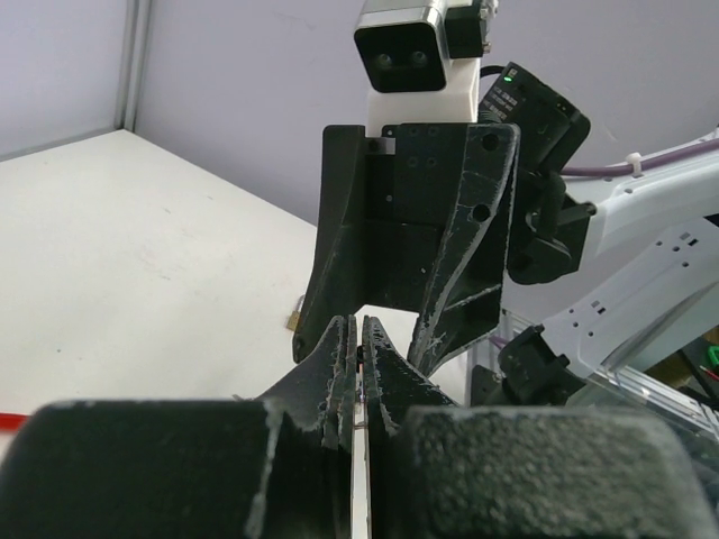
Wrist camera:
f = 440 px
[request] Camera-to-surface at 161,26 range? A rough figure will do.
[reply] about 735mm
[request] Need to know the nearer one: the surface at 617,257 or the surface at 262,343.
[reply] the surface at 262,343
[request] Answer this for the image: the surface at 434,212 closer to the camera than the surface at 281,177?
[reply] yes
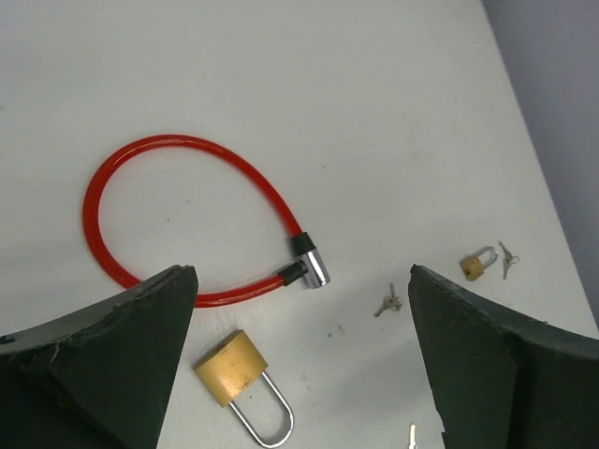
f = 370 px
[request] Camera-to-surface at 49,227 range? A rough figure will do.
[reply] about 313mm
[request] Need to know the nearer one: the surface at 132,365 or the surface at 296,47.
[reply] the surface at 132,365
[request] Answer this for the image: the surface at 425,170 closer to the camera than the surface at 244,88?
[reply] no
